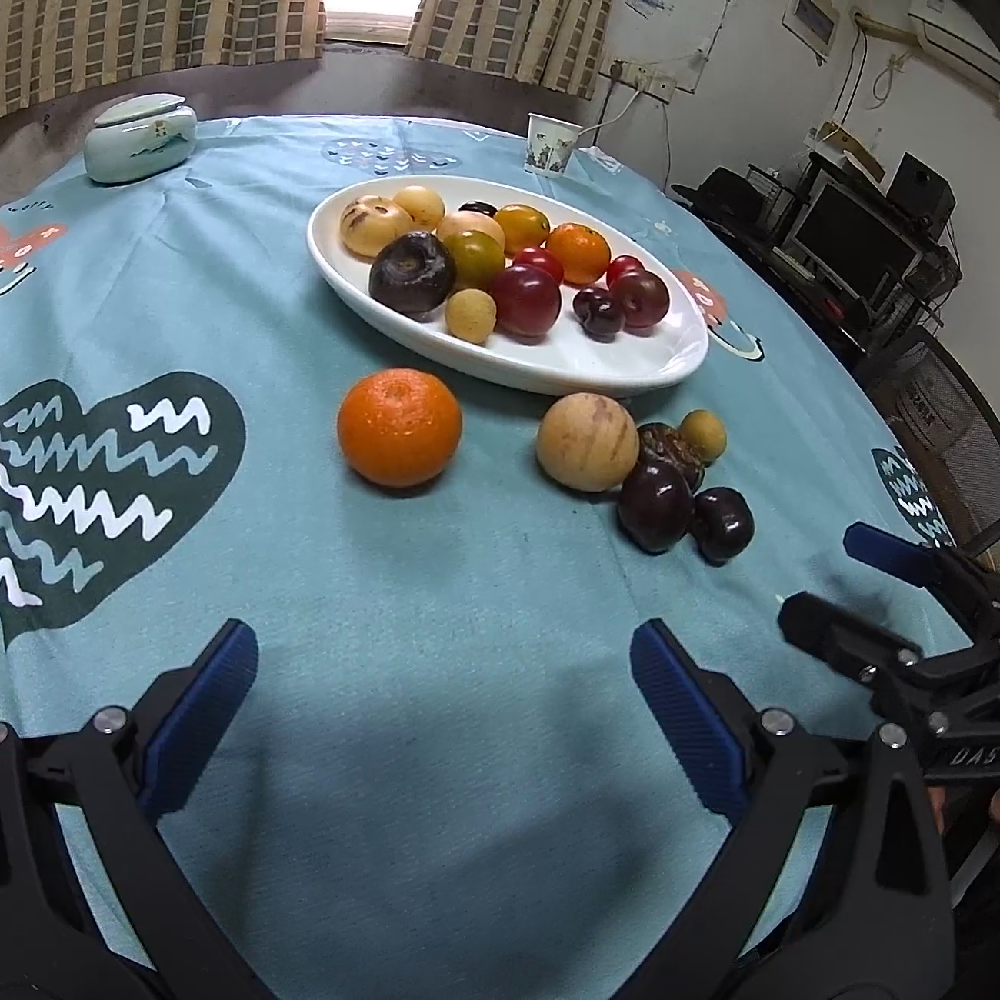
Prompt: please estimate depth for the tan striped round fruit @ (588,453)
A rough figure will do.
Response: 17 cm

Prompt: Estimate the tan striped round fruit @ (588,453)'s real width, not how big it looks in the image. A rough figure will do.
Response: 4 cm

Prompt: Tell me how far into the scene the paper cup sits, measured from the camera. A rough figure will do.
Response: 47 cm

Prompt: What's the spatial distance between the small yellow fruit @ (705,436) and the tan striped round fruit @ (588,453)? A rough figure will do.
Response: 9 cm

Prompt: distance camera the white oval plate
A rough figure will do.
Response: 25 cm

